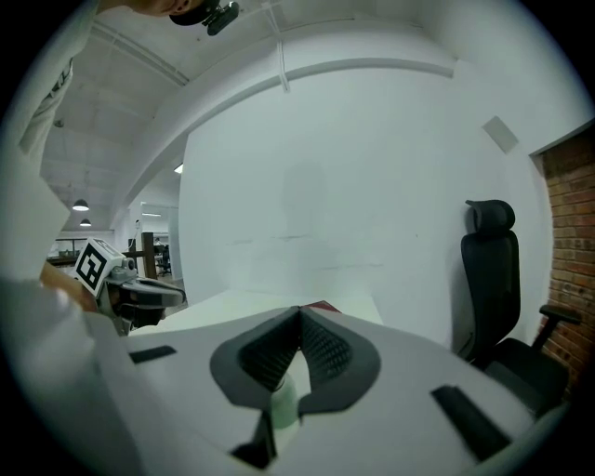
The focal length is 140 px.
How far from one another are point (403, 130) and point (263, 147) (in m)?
0.759

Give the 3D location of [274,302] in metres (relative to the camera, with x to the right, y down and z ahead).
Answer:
(-0.113, 0.302, 0.612)

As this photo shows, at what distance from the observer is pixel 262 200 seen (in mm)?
723

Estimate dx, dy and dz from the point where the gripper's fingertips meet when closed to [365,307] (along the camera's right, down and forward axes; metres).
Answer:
(0.268, 0.220, 0.380)

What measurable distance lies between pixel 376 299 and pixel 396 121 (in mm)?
893

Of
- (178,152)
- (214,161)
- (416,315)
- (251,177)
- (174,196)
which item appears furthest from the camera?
(174,196)

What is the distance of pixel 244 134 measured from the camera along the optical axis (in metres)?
0.771

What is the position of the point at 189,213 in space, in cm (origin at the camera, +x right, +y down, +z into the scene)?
(-86.7, -19.2, 93.5)

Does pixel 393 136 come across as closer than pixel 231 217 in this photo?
Yes

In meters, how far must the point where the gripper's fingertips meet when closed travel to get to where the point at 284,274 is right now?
0.602

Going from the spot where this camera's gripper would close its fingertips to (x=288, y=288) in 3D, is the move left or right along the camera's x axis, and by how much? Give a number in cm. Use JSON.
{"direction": "left", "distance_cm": 4.6}

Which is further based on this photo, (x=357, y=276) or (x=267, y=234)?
(x=267, y=234)

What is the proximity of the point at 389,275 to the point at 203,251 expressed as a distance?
3.694 feet

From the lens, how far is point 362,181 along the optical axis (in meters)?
0.576

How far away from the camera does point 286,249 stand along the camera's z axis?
0.683 meters

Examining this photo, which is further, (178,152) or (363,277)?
(178,152)

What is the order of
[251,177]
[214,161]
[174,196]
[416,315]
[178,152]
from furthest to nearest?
[174,196] → [178,152] → [214,161] → [251,177] → [416,315]

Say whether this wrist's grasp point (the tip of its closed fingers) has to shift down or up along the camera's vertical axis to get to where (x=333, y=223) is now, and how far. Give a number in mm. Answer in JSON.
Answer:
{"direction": "up", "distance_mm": 116}

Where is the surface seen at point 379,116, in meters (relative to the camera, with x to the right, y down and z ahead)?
(0.417, -0.627, 0.532)

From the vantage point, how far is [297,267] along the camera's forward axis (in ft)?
2.191

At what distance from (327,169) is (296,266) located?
48.8 cm

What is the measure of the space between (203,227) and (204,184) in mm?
317

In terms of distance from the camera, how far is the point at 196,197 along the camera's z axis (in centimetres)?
90.2

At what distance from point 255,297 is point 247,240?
309 millimetres

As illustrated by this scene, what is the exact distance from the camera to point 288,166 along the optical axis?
2.223 ft

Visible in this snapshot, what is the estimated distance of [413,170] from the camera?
0.503 metres

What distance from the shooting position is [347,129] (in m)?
0.586
